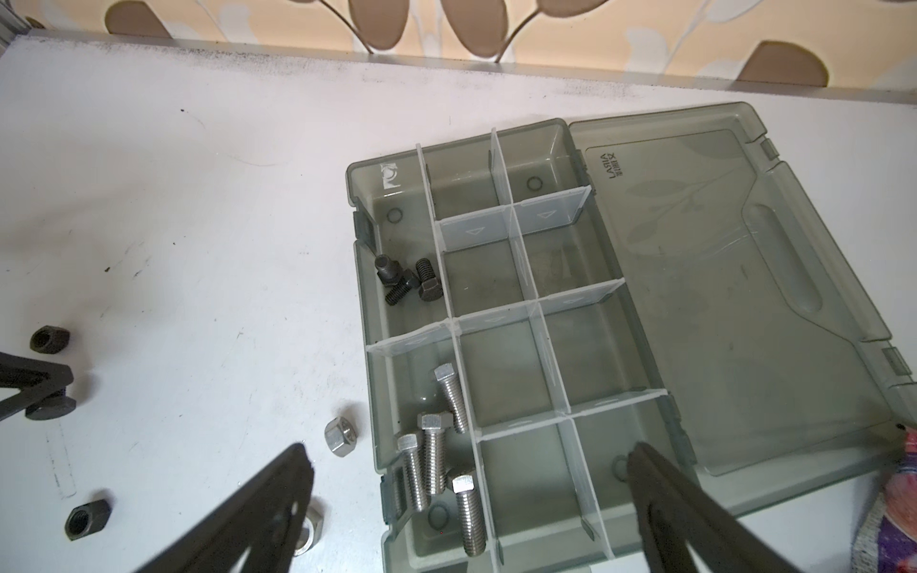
**Question:** In pixel coordinates with the origin at the top-left and y increasing downward, which has the larger y value: the silver nut at (x=339, y=430) or the black screw at (x=409, y=283)?
**Answer:** The silver nut

**Question:** If the grey organizer case at (x=654, y=307) were shoved to the right across the picture, would it head toward the middle or the edge?
**Answer:** The edge

**Question:** Which side, left or right, should the arm veer to avoid clipping the grey organizer case at (x=654, y=307)?
**Answer:** Left

